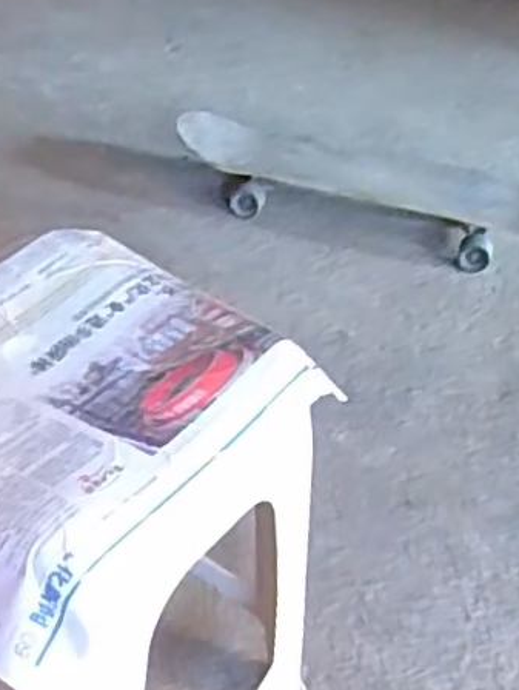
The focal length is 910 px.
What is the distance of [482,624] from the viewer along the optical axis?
1001 mm

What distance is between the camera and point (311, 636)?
3.184 ft

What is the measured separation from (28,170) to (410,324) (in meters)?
0.76

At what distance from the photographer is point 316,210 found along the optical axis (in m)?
1.60

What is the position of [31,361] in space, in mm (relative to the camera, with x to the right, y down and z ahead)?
(-155, 11, 615)

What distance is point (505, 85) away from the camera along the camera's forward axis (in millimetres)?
1888

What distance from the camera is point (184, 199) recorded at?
1632 mm

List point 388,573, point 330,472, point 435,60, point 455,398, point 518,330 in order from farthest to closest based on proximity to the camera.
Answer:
point 435,60 → point 518,330 → point 455,398 → point 330,472 → point 388,573

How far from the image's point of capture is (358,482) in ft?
3.80

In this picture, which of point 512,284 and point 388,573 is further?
point 512,284

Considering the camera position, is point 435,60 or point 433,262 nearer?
point 433,262

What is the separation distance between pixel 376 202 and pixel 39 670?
1248 millimetres

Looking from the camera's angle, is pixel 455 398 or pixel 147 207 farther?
pixel 147 207

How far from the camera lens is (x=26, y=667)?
0.47m

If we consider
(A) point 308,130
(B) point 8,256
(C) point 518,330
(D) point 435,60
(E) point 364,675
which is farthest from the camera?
(D) point 435,60

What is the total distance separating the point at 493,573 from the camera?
41.51 inches

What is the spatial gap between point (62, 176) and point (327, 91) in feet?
1.75

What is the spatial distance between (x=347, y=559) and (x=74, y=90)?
1.30 meters

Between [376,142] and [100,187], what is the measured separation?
498mm

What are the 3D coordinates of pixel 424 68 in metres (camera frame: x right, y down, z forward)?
(0.327, -0.550, 1.902)

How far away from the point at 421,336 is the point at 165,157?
63.1cm

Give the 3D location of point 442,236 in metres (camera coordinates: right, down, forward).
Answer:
(0.303, -0.178, 1.557)

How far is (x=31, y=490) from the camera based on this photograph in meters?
0.51
